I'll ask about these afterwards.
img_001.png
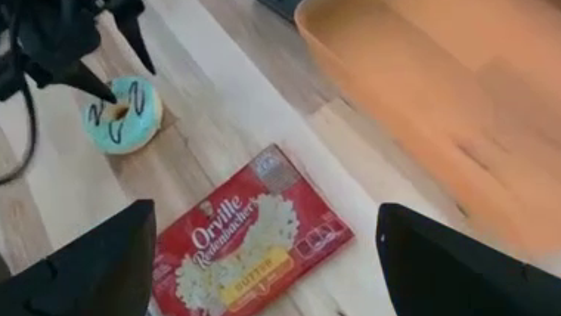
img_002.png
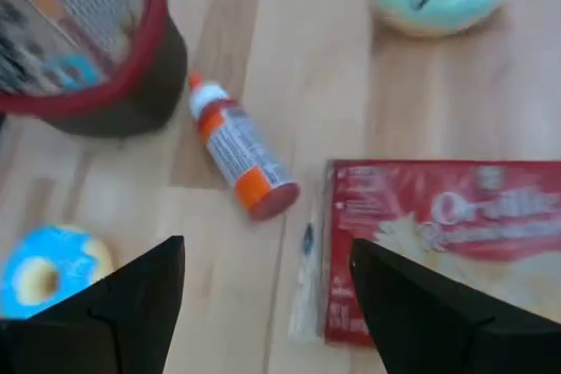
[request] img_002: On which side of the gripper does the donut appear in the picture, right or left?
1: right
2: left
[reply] 2: left
